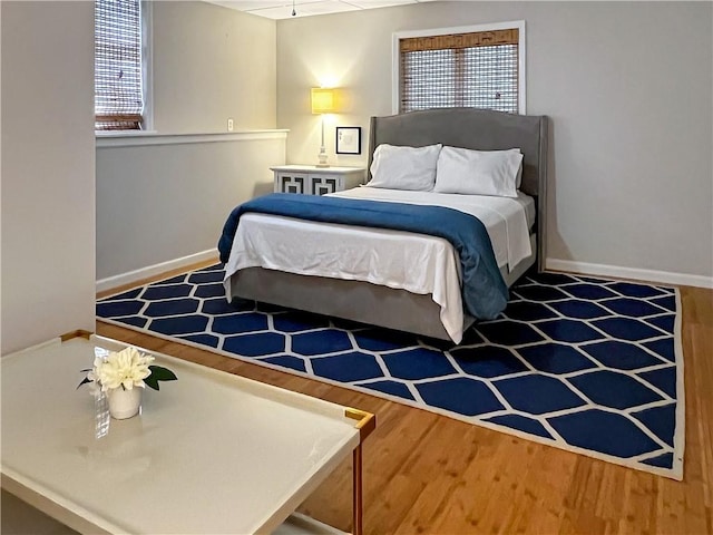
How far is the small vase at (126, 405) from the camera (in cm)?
154.7
